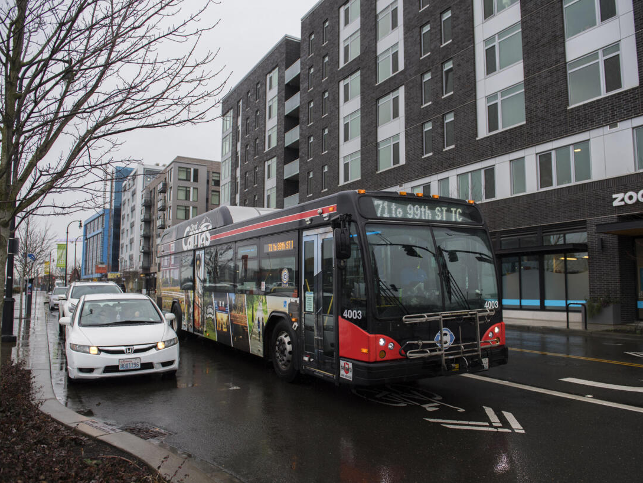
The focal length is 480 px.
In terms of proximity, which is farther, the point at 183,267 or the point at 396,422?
the point at 183,267

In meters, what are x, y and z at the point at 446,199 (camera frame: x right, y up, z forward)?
(1.92, 0.65, 7.30)

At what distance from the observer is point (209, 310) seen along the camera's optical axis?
1180 centimetres

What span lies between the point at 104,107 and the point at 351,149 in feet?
94.2

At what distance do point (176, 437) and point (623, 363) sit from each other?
29.5 ft

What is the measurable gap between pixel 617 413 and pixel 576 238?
583 inches

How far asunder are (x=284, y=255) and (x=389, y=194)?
7.84 ft

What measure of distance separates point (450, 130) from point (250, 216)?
1669 centimetres

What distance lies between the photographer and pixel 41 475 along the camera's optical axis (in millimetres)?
3728

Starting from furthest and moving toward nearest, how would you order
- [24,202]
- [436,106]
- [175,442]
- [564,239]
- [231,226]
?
[436,106] → [564,239] → [231,226] → [175,442] → [24,202]

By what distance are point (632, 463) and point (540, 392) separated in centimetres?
288

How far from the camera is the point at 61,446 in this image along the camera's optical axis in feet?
15.0

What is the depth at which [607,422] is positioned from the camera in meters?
5.70

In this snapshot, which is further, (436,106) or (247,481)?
(436,106)

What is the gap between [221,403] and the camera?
6.96 metres

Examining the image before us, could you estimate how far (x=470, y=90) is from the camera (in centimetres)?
2361

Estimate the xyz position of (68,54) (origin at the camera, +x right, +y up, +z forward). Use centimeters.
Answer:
(-235, 175, 454)

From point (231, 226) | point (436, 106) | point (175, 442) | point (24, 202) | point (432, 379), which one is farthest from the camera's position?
point (436, 106)

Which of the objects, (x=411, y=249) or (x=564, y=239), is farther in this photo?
(x=564, y=239)

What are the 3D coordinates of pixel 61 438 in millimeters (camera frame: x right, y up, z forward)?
(-2529, -1917, 4736)

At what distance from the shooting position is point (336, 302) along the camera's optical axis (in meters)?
6.66

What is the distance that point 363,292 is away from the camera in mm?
6221

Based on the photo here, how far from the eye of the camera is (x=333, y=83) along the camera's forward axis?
114 feet
